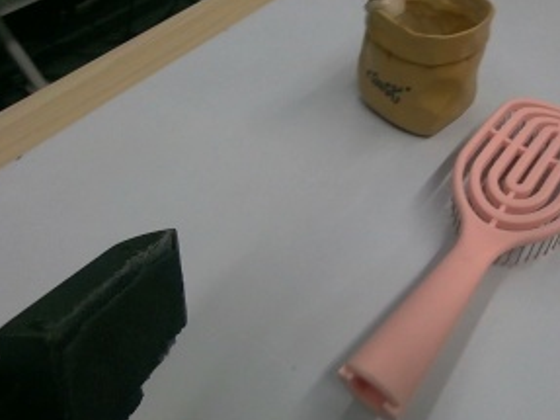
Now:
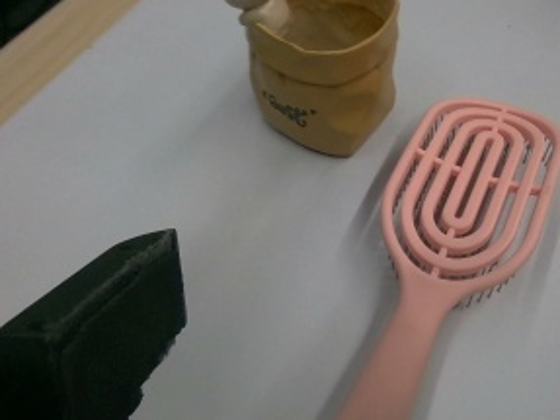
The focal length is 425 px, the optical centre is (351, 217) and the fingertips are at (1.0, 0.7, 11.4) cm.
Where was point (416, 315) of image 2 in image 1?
[470, 252]
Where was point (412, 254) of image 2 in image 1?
[475, 207]
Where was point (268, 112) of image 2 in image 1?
[367, 91]
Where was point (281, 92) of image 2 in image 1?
[385, 70]
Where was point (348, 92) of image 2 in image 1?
[440, 76]
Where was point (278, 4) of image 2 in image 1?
out of view
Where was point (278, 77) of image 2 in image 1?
[385, 55]
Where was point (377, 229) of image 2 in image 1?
[446, 190]
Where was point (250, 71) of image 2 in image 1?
[360, 55]
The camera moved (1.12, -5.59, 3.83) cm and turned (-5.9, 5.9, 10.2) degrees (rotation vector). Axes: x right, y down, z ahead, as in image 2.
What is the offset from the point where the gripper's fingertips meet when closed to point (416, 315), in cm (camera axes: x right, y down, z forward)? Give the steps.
Match in image 1: (470, 252)
Lens distortion: small
With the camera's turn undone = (470, 252) rotated by (5.9, -5.9, -10.2) degrees = (424, 191)
Shift in y = 191 - 315 = -124 px
Pixels from centre = 191 - 217 = -26 px
Depth = (focal length · move down - pixels from centre · move ahead) / shift = (425 · (-5.59) - (-26) · 3.83) / (-124) = (-2375.75 - (-99.58)) / (-124) = -2276.17 / (-124) = 18.4 cm
Right of the camera = (x - centre x) · depth / focal length = (416 - 351) · 18.4 / 425 = 2.8 cm
Down from the camera = (y - centre y) · depth / focal length = (315 - 217) · 18.4 / 425 = 4.2 cm
Offset = (right, down, depth) - fingertips = (2.8, 4.2, 18.4) - (1.0, 0.7, 11.4) = (1.8, 3.5, 7.0) cm
Between the fingers? no
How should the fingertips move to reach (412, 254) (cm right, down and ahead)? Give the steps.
Match in image 1: (475, 207)
Lens distortion: small
With the camera's turn undone = (475, 207) rotated by (5.9, -5.9, -10.2) degrees = (422, 146)
Shift in y = 146 - 254 = -108 px
Pixels from centre = 146 - 217 = -71 px
Depth = (focal length · move down - pixels from centre · move ahead) / shift = (425 · (-5.59) - (-71) · 3.83) / (-108) = (-2375.75 - (-271.93)) / (-108) = -2103.82 / (-108) = 19.5 cm
Right of the camera = (x - centre x) · depth / focal length = (412 - 351) · 19.5 / 425 = 2.8 cm
Down from the camera = (y - centre y) · depth / focal length = (254 - 217) · 19.5 / 425 = 1.7 cm
Offset = (right, down, depth) - fingertips = (2.8, 1.7, 19.5) - (1.0, 0.7, 11.4) = (1.8, 1.0, 8.1) cm
Between the fingers? no
